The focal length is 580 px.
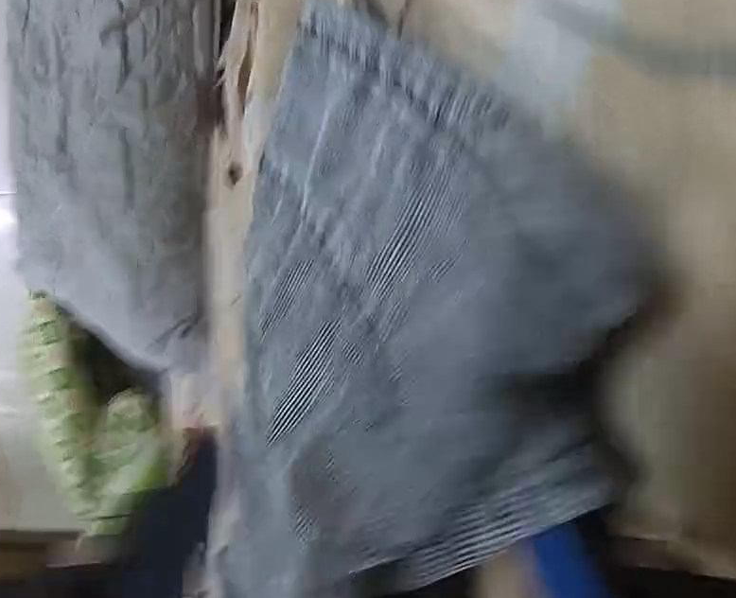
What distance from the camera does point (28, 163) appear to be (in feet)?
2.158

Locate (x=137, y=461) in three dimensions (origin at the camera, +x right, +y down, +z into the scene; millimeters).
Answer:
(-345, 246, 804)

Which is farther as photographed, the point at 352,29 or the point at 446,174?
the point at 352,29

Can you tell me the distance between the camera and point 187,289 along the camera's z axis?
63.7 cm

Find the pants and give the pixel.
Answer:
(405, 279)

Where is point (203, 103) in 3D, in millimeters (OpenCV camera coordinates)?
(-163, -193, 538)

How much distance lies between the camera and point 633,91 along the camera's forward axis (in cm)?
9.0

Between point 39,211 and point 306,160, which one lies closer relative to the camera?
point 306,160

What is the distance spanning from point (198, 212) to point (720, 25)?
578 mm

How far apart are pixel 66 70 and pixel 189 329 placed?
1.087ft

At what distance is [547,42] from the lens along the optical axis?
10.7cm

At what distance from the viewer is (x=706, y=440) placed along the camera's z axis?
0.270ft

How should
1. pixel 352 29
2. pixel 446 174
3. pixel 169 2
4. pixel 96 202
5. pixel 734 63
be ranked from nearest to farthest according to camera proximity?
1. pixel 734 63
2. pixel 446 174
3. pixel 352 29
4. pixel 169 2
5. pixel 96 202

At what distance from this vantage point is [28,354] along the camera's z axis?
96.8 cm

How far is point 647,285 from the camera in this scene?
92mm

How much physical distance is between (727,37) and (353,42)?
10.6 centimetres

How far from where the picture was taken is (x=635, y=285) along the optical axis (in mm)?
94

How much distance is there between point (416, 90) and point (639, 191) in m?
0.062
